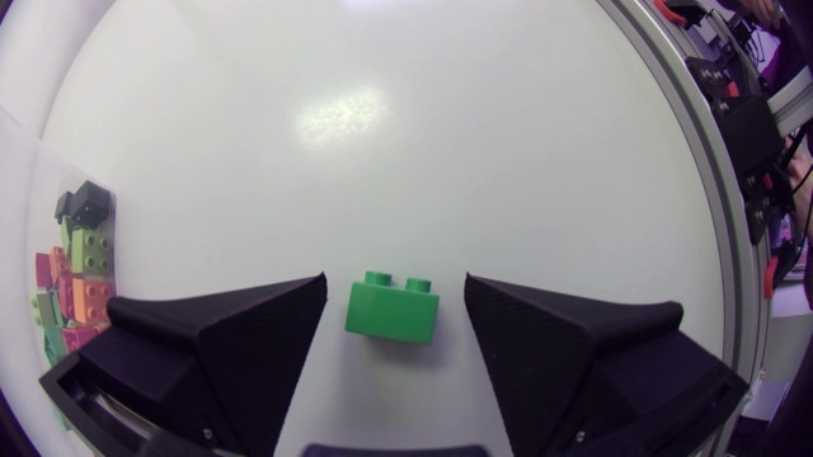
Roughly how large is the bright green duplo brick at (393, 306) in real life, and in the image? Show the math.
Real size: about 3.2 cm
Edges: (349, 299), (436, 314)
Size in pixels = sqrt((436 - 349)^2 + (314 - 299)^2) = 88 px
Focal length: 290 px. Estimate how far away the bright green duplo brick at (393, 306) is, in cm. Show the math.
Depth = focal length * real size / size in pixels = 290 * 3.2 / 88 = 10.5 cm
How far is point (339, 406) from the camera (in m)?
0.116
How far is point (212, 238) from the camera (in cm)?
13.8
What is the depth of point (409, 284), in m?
0.103
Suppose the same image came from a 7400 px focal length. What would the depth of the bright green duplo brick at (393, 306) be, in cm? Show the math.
Depth = focal length * real size / size in pixels = 7400 * 3.2 / 88 = 269.1 cm
